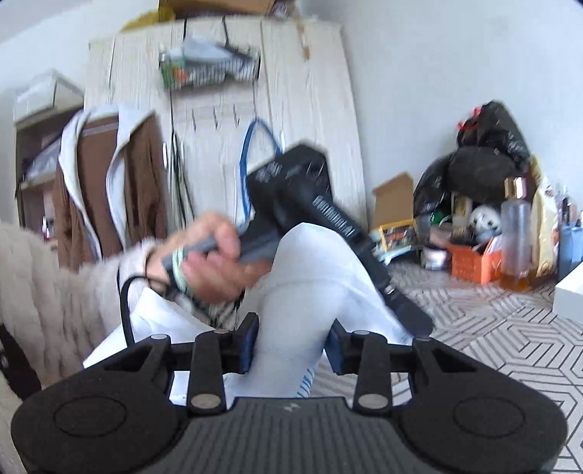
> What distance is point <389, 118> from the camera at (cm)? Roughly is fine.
97
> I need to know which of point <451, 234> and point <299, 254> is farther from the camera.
point <451, 234>
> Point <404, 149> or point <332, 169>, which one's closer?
point <404, 149>
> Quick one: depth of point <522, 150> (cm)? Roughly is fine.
44
